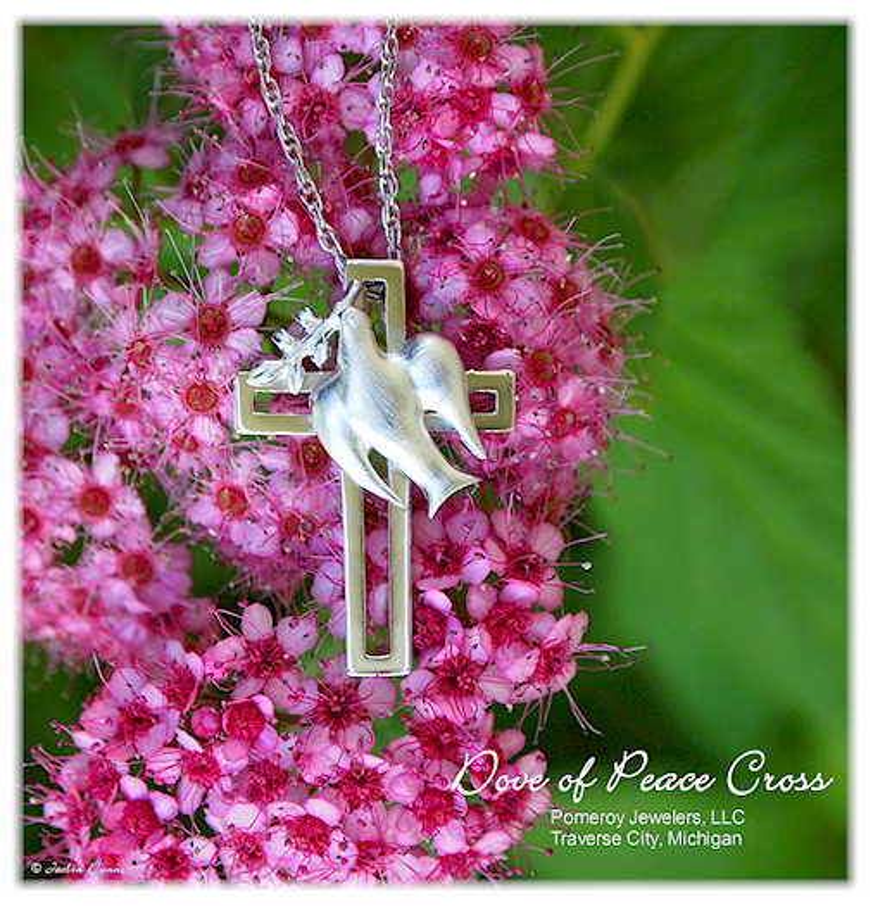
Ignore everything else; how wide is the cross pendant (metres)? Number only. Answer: 0.019
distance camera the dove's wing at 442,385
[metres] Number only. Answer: 0.065
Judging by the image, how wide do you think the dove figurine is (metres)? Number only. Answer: 0.011
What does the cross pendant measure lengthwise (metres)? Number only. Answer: 0.029
